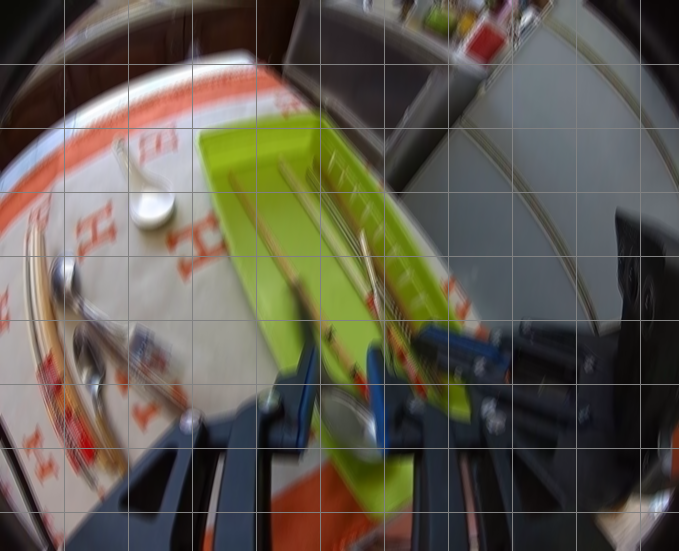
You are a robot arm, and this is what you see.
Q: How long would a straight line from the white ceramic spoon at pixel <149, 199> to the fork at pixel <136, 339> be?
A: ~121 mm
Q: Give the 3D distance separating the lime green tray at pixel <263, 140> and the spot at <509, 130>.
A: ~456 mm
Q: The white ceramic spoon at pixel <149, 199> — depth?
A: ~175 mm
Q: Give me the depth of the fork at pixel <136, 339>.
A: ~140 mm
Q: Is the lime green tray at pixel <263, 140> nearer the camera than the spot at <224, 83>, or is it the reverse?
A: the lime green tray at pixel <263, 140>
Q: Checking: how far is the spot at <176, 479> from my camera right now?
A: ~42 mm
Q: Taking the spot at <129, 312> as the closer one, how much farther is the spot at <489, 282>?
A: ~426 mm
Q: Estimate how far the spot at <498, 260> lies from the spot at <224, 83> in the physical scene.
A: ~636 mm
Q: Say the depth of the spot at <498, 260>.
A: ~523 mm
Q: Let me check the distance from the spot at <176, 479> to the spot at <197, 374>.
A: ~120 mm
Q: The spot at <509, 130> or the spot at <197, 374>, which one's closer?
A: the spot at <197, 374>
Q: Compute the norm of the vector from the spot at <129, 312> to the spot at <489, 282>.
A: ~678 mm
